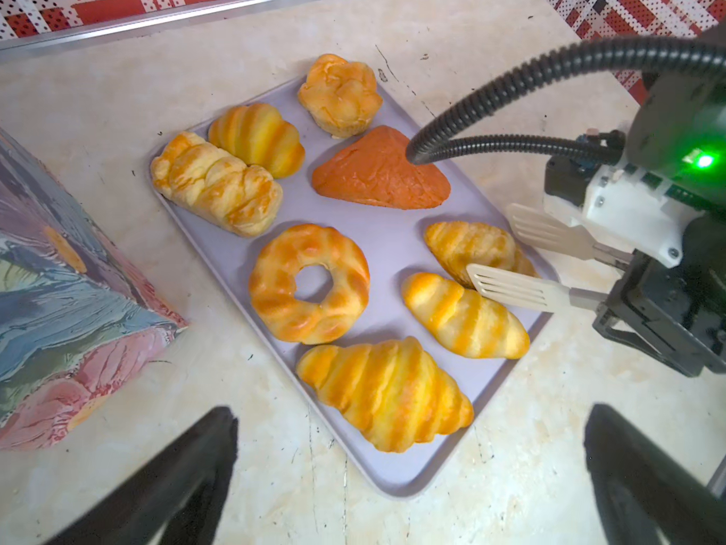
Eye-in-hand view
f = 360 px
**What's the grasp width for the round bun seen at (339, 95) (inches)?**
I'd estimate 3.3 in.

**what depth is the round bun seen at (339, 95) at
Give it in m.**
The depth is 0.381 m.

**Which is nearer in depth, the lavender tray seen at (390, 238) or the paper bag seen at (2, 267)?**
The paper bag is closer to the camera.

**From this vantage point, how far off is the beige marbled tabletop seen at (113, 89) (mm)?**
Roughly 378 mm.

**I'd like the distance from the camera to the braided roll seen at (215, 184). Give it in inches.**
Estimated at 12.3 in.

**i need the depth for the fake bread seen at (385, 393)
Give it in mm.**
It's 277 mm away.

